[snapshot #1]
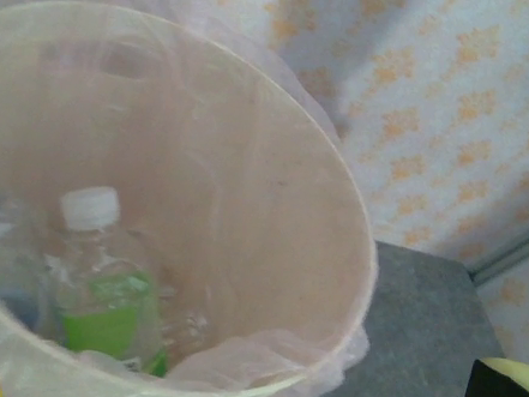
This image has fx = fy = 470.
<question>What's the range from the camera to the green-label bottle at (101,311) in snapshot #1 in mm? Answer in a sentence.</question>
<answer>Looking through the camera, the green-label bottle at (101,311) in snapshot #1 is about 266 millimeters away.</answer>
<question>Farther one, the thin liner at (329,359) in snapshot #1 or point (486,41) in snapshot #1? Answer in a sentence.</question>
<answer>Looking at the thin liner at (329,359) in snapshot #1 and point (486,41) in snapshot #1, the one further back is point (486,41) in snapshot #1.</answer>
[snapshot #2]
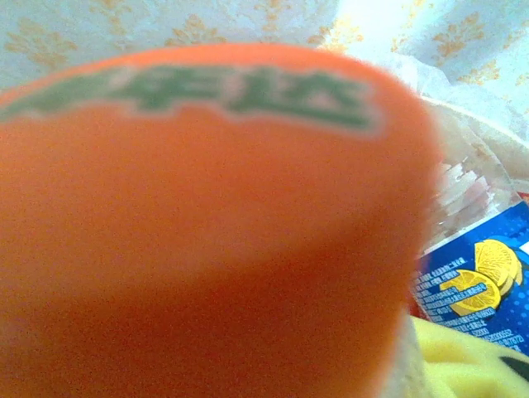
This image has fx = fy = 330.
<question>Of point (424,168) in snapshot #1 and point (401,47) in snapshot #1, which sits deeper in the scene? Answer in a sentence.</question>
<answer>From the camera's viewpoint, the farther of point (424,168) in snapshot #1 and point (401,47) in snapshot #1 is point (424,168) in snapshot #1.</answer>
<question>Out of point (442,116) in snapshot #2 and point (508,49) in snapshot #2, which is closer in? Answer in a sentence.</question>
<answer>Looking at point (442,116) in snapshot #2 and point (508,49) in snapshot #2, the camera sits closer to point (442,116) in snapshot #2.</answer>
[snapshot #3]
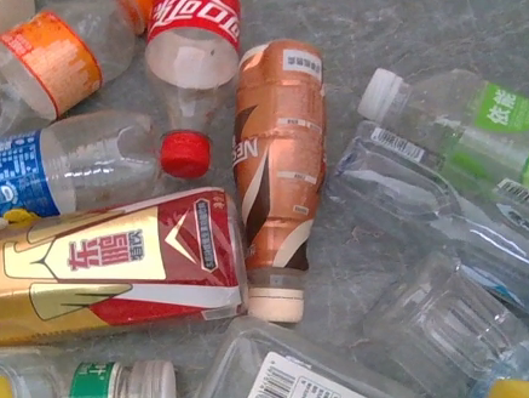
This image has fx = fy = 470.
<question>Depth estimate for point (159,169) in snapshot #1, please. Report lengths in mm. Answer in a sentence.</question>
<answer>Point (159,169) in snapshot #1 is at a depth of 414 millimeters.</answer>
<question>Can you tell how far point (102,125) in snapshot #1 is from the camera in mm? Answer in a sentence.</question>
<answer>The depth at point (102,125) in snapshot #1 is 375 millimeters.</answer>
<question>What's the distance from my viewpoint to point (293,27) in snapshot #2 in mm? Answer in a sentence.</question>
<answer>The z-distance from the camera to point (293,27) in snapshot #2 is 318 millimeters.</answer>
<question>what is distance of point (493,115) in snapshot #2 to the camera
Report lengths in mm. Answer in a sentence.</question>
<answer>The z-distance from the camera to point (493,115) in snapshot #2 is 200 millimeters.</answer>
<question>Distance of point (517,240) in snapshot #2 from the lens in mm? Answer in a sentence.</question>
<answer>The distance from the camera to point (517,240) in snapshot #2 comes out to 113 millimeters.</answer>
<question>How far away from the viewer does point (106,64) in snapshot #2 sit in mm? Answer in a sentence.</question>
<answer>Point (106,64) in snapshot #2 has a depth from the camera of 323 millimeters.</answer>
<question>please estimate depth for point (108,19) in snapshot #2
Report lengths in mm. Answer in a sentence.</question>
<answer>From where the picture was taken, point (108,19) in snapshot #2 is about 285 millimeters away.</answer>
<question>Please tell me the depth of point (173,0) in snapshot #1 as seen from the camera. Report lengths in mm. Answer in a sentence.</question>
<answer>The distance from the camera to point (173,0) in snapshot #1 comes out to 326 millimeters.</answer>
